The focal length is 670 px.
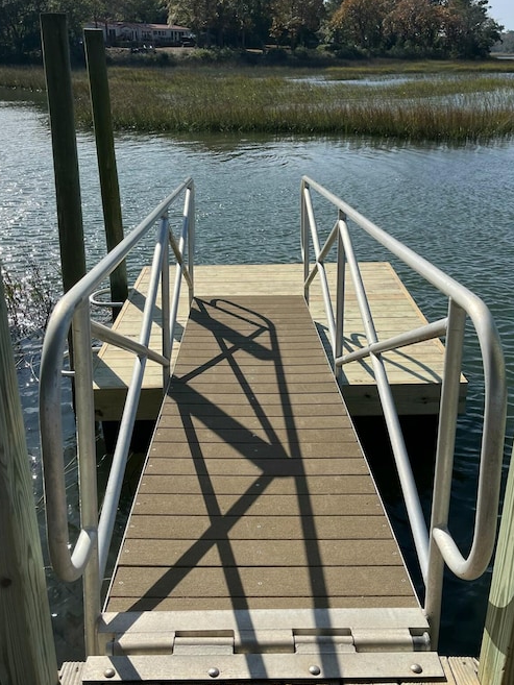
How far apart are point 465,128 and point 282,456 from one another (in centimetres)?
1604

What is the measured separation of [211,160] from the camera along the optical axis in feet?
50.1

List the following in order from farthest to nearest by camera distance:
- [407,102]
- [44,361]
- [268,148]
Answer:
1. [407,102]
2. [268,148]
3. [44,361]

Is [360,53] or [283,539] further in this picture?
[360,53]

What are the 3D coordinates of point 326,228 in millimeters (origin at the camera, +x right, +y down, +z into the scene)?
(1061, -1730, 10213)

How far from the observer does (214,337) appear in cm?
448

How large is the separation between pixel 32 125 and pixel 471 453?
63.7 ft

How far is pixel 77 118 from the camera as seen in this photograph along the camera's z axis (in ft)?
62.0

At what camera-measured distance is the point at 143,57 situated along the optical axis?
4709cm

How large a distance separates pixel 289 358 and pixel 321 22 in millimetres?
76371

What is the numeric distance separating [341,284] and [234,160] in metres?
12.3

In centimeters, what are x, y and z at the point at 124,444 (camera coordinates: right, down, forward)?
(-45, 34, 228)

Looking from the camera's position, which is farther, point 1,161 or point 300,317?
point 1,161

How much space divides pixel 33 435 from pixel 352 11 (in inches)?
2887

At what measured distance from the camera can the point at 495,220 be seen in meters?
10.6

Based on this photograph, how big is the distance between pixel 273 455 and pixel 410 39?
74.4 meters

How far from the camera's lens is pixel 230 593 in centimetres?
213

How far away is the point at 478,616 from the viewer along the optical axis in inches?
139

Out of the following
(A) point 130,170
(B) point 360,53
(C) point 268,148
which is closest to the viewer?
(A) point 130,170

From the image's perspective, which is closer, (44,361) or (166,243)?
(44,361)

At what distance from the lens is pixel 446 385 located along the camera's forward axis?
169 centimetres

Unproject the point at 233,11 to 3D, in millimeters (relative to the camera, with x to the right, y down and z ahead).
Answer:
(-2340, -32184, 64813)

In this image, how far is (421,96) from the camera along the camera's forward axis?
23450 millimetres
